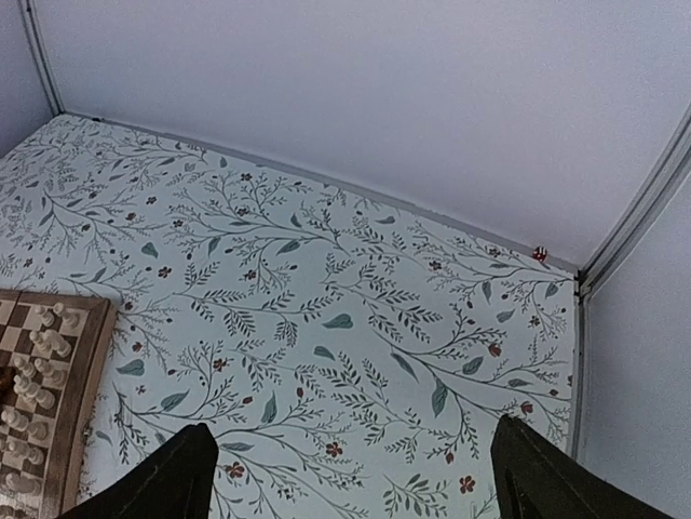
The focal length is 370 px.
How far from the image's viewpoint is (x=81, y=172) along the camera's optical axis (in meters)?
0.517

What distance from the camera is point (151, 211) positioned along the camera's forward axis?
0.466 metres

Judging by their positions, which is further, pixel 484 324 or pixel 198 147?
pixel 198 147

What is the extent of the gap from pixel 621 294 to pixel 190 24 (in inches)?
27.96

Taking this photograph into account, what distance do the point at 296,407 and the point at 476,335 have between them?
0.207 meters

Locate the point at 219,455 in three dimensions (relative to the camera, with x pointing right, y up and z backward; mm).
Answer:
(-114, -177, -282)

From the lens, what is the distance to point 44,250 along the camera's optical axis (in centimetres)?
40.4

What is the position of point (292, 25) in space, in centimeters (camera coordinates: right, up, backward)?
(-7.0, 29.0, -39.7)

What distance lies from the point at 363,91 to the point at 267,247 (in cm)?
22.9

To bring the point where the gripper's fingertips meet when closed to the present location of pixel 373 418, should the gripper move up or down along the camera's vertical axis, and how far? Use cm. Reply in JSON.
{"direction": "down", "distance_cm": 9.8}

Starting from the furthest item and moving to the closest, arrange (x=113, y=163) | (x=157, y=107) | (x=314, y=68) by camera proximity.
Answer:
(x=157, y=107)
(x=113, y=163)
(x=314, y=68)

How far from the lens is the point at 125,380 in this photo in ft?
1.030

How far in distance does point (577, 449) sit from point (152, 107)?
2.697ft

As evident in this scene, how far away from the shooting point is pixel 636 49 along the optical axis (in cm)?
26.0

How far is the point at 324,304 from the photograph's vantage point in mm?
396

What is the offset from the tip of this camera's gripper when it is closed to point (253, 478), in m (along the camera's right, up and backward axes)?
(-0.083, -0.140, -0.180)

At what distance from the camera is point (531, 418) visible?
0.323 metres

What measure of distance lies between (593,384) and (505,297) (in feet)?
0.510

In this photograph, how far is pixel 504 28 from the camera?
314 mm

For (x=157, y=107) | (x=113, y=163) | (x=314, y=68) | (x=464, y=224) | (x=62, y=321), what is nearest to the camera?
(x=62, y=321)

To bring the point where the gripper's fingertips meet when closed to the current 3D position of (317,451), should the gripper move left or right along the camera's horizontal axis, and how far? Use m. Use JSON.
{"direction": "left", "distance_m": 0.028}

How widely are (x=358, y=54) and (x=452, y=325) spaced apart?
336 mm

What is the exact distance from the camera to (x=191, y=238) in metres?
0.440

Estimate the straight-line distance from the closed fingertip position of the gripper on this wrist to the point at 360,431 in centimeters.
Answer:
24.2

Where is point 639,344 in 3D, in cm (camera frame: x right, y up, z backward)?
(32.3, -9.7, -31.1)

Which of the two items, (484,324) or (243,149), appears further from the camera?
(243,149)

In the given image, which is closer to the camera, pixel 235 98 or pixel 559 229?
pixel 559 229
